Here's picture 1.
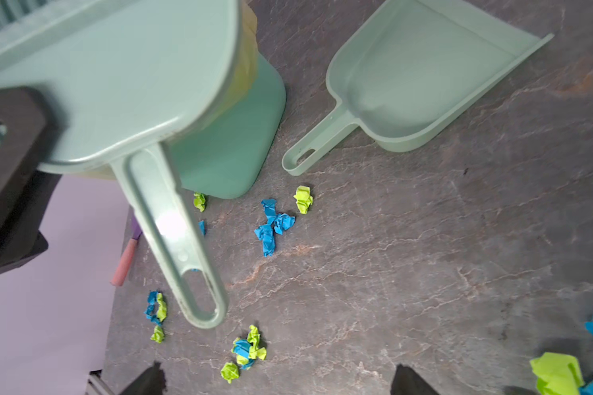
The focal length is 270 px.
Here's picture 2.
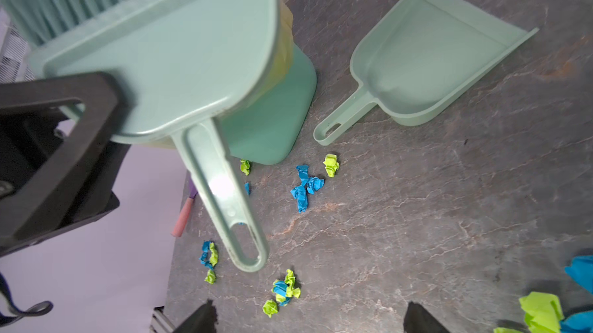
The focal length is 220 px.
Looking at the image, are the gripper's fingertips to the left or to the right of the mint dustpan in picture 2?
left
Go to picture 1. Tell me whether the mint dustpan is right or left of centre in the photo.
right
